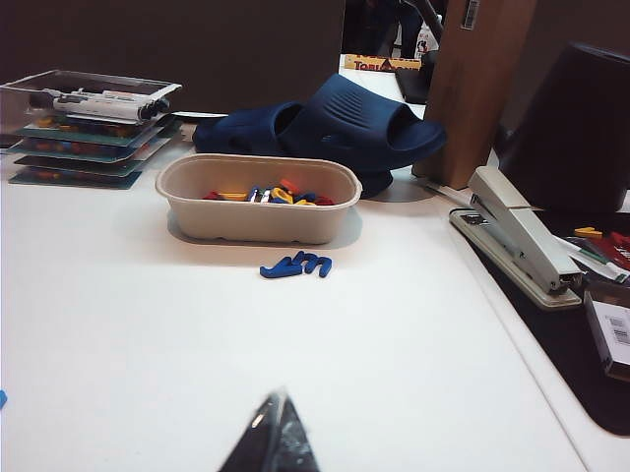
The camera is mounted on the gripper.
Between the point at (61, 363) and the point at (514, 60), the object deeper in the scene is the point at (514, 60).
Of the loose dark-blue letter at (296, 264) and the point at (31, 60), nearest the camera position is the loose dark-blue letter at (296, 264).
Taking depth into account, the point at (31, 60) and the point at (396, 106) are 51.2 centimeters apart.
The loose dark-blue letter at (296, 264) and the point at (61, 363) sit about 18.5 centimeters from each other.
The point at (158, 298) lies at roughly 34.2 centimeters from the camera.
From the viewpoint of this photo, the point at (323, 217) is 39.5 centimeters away.
